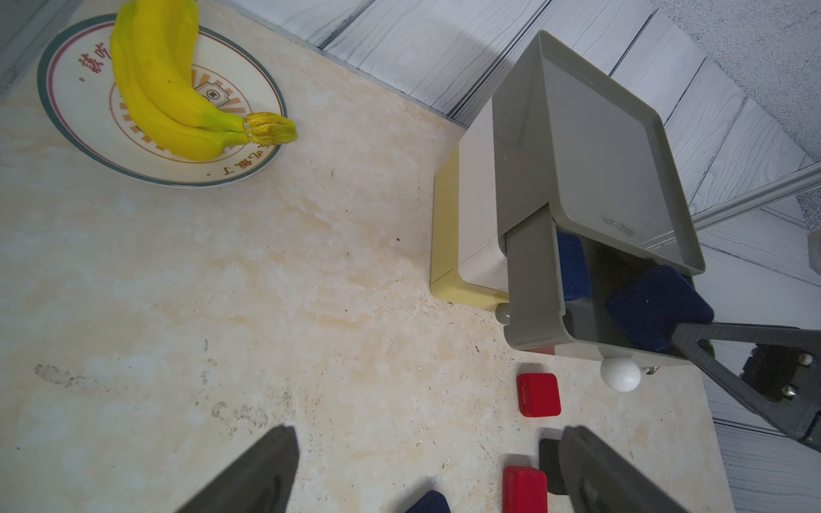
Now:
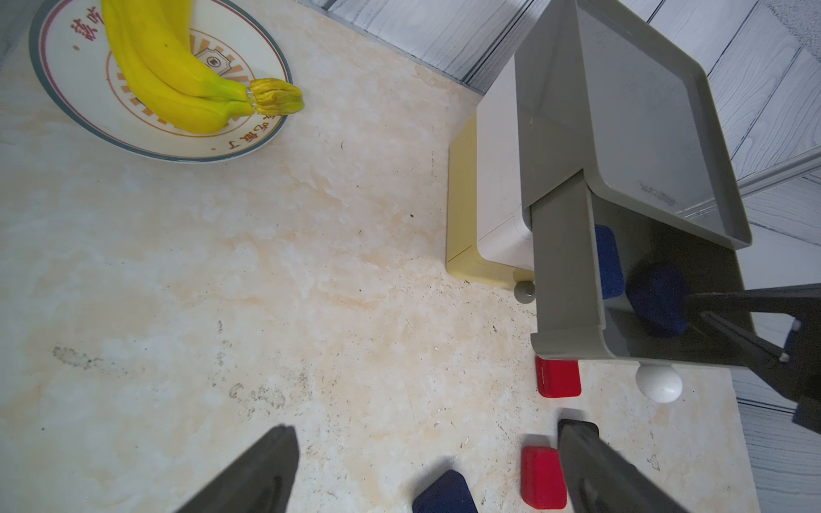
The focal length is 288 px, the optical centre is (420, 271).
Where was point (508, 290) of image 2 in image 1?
[490, 312]
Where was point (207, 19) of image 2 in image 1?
[209, 56]
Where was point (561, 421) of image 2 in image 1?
[542, 440]
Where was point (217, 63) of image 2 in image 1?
[216, 95]
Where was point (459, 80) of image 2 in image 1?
[445, 114]
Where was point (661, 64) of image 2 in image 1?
[620, 110]
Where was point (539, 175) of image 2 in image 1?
[512, 205]
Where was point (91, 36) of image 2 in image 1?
[97, 69]
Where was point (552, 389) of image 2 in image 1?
[533, 408]
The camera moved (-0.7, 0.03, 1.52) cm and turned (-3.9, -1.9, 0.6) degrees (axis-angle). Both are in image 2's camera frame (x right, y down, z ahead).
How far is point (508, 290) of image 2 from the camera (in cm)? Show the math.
Same point in image 1: (490, 312)
Lens distortion: small
Corrected for the turn = (490, 312) rotated by (3.9, 1.9, -0.6) degrees = (500, 292)
Parallax in x = 500 − 508 = -8 px, too small to triangulate
Depth by eye ≈ 40.6 cm
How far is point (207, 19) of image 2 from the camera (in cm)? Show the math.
Same point in image 1: (209, 56)
Lens distortion: small, but non-square pixels can throw off triangulation
Depth by eye ≈ 31.0 cm
